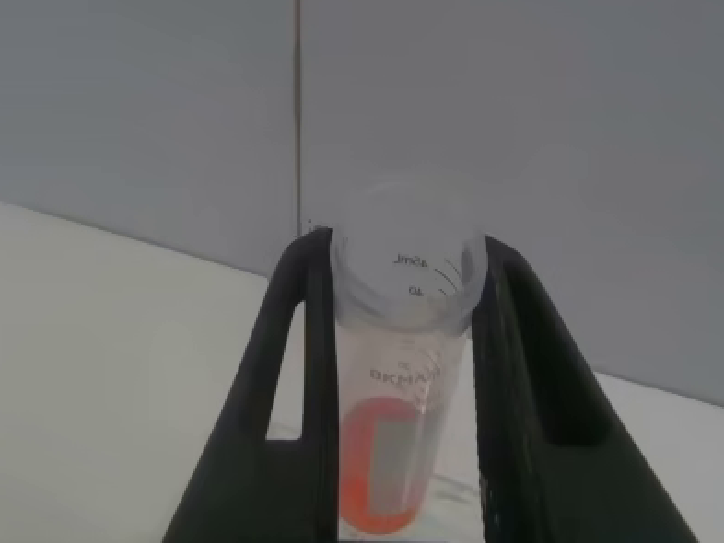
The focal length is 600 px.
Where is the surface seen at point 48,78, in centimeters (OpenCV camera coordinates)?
(-24.4, -15.1, 46.1)

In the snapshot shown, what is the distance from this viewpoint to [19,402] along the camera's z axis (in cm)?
39.1

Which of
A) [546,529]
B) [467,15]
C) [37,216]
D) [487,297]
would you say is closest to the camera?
[546,529]

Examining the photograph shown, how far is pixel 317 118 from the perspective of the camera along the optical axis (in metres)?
0.397

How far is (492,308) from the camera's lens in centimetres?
10.5

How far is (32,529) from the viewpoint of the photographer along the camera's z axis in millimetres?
320

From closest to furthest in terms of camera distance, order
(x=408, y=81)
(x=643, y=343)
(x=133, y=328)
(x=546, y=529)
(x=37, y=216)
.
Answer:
(x=546, y=529) → (x=408, y=81) → (x=643, y=343) → (x=133, y=328) → (x=37, y=216)

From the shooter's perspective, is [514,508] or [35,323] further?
[35,323]

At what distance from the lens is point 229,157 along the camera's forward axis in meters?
0.443

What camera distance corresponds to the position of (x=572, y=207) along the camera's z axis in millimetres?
368

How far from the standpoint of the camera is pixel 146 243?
1.732ft

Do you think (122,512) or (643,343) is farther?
(643,343)

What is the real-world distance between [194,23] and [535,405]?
0.379m

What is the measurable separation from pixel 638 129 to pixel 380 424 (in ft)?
0.895

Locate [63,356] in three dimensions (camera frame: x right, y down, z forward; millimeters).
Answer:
(-217, 62, 428)

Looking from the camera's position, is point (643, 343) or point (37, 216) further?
point (37, 216)

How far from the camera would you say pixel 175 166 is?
0.466 meters

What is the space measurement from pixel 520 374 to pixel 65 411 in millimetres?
378

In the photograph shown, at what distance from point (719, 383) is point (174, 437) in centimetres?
36.0

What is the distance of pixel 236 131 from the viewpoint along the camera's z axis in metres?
0.427

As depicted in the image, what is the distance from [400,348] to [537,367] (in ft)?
0.090

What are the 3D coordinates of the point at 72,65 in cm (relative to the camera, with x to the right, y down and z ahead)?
(-21.8, -15.5, 44.6)

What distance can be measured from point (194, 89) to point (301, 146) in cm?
8.7
